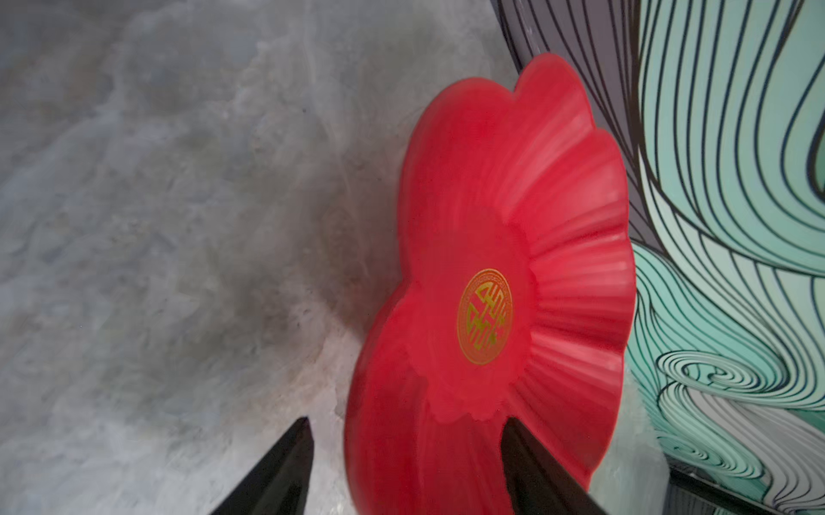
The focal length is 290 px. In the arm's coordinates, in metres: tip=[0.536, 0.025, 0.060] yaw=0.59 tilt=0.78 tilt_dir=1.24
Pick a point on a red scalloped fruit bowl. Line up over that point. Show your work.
Red scalloped fruit bowl: at (499, 333)
Spot straight below the gripper: (338, 382)
Gap right in the picture ~ 0.125 m
Gap up in the picture ~ 0.001 m
Picture right, in the arm's axes = (cos(yaw), sin(yaw)) = (cos(0.59), sin(0.59)) = (0.831, 0.556)
Picture up, in the arm's axes = (-sin(yaw), cos(yaw)) = (-0.556, 0.831)
Move = gap right * picture right + gap up * picture up = 0.125 * (0.831, 0.556) + 0.001 * (-0.556, 0.831) = (0.103, 0.070) m
New position = tip + move = (0.536, 0.025) + (0.103, 0.070) = (0.639, 0.095) m
Length of the move = sqrt(0.103**2 + 0.070**2) = 0.125 m
Lined up to begin with (within 0.02 m)? 0.125 >= 0.02, so no
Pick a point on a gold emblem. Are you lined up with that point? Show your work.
Gold emblem: at (485, 306)
Spot straight below the gripper: (338, 382)
Gap right in the picture ~ 0.107 m
Gap up in the picture ~ 0.021 m
Picture right, in the arm's axes = (cos(yaw), sin(yaw)) = (cos(0.59), sin(0.59)) = (0.831, 0.556)
Picture up, in the arm's axes = (-sin(yaw), cos(yaw)) = (-0.556, 0.831)
Move = gap right * picture right + gap up * picture up = 0.107 * (0.831, 0.556) + 0.021 * (-0.556, 0.831) = (0.077, 0.077) m
New position = tip + move = (0.536, 0.025) + (0.077, 0.077) = (0.613, 0.102) m
Length of the move = sqrt(0.077**2 + 0.077**2) = 0.109 m
Lined up (within 0.02 m)? 0.109 >= 0.02, so no
